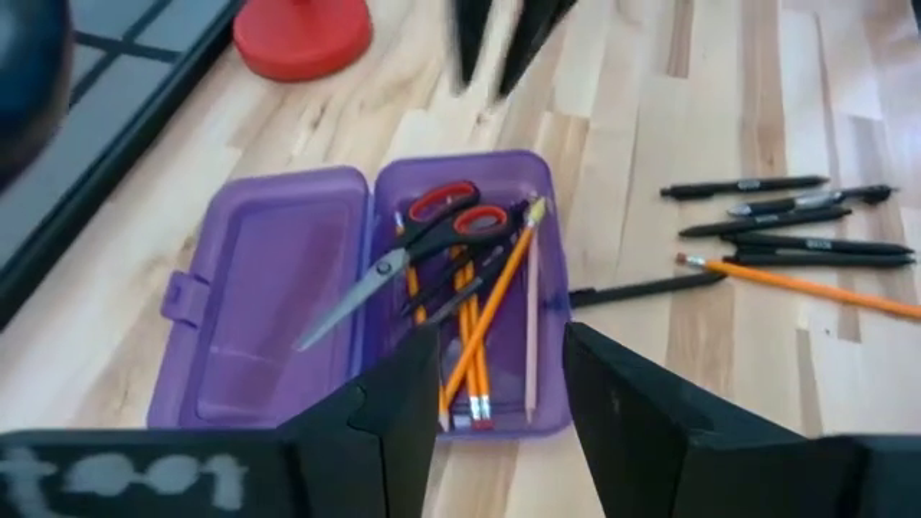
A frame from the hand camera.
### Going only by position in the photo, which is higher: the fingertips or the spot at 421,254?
the spot at 421,254

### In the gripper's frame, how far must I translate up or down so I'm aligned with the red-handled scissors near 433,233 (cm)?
4.6 centimeters down

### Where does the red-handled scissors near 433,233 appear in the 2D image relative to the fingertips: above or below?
above

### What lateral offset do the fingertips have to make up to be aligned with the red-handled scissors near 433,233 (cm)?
3.4 centimeters to the left

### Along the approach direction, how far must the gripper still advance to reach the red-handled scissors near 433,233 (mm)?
250 millimeters

